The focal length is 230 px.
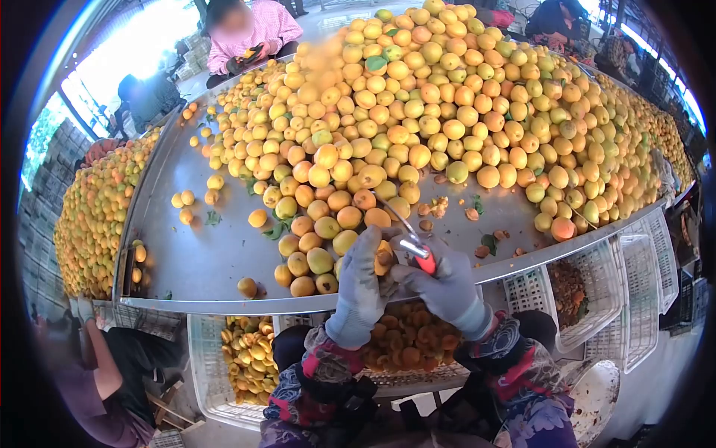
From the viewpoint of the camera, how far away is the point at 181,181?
612mm

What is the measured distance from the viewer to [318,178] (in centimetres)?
41.9

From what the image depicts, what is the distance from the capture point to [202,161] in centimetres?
62.9

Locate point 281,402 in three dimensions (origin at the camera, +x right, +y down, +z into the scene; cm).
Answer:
(-11.7, 23.8, 22.6)

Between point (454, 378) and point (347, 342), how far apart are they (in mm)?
350

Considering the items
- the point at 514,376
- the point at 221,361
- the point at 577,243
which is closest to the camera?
the point at 514,376

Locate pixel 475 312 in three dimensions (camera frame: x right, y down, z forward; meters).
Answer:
(0.123, 0.099, 0.230)

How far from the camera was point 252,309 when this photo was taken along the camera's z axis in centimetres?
34.0

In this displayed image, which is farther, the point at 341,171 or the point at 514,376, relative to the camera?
the point at 341,171

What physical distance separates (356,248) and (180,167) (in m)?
0.844

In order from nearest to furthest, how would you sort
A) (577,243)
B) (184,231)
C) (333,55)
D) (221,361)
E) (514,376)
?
1. (514,376)
2. (577,243)
3. (333,55)
4. (184,231)
5. (221,361)

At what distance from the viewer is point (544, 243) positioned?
0.376 metres

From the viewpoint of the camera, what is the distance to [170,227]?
526mm

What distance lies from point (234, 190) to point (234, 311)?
1.107 feet

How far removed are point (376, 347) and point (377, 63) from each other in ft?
2.462

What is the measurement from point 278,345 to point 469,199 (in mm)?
453

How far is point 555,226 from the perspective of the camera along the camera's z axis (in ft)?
1.126

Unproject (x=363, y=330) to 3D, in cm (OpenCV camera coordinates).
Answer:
(-0.5, 12.7, 26.0)

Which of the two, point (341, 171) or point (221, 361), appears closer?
point (341, 171)

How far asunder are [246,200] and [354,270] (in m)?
0.398

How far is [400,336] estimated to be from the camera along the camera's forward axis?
610 mm

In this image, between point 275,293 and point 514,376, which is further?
point 275,293

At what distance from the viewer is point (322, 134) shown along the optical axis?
440mm
